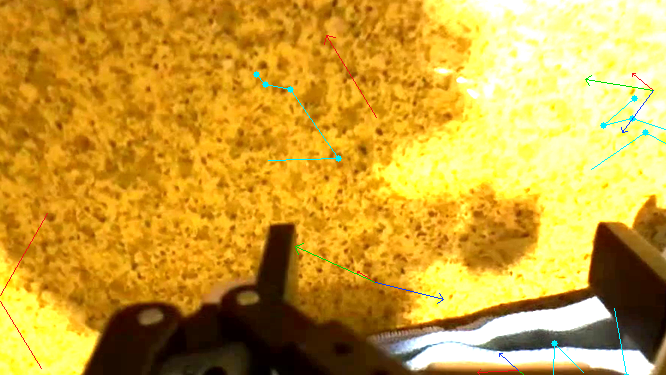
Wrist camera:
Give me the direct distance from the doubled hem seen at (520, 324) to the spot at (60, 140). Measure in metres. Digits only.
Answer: 0.224
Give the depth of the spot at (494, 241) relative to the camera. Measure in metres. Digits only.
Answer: 0.254
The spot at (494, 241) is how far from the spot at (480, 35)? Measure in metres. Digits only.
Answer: 0.094
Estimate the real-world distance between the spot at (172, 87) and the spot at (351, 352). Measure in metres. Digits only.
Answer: 0.176
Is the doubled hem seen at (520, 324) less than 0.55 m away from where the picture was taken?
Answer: Yep.
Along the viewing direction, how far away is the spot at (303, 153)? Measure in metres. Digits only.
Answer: 0.243
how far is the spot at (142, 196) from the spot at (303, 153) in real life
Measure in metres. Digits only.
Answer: 0.077
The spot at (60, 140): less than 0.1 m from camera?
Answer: Nope.
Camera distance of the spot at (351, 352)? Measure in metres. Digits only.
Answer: 0.090
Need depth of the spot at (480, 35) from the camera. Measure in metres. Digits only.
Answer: 0.223
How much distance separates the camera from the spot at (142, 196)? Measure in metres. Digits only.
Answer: 0.253
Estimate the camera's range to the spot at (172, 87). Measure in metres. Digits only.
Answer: 0.235
